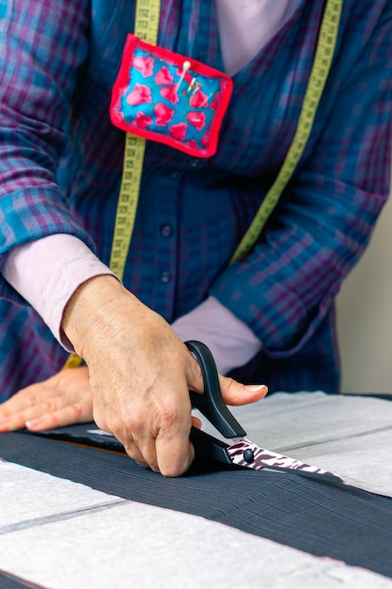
Query: Measure the black scissor handle at (212, 394) to the spot at pixel (114, 397), straight line.
Result: 2.7 inches.
Query: What's the camera depth reading for the pink pin cushion trim?
Result: 43.3 inches.
Query: Could you estimate how far the scissor blade at (273, 461) is from the camera?
Result: 32.5 inches.
Query: Distance of the scissors from camera < 20 inches? Write 1 for yes and 0 for no.
Result: 0
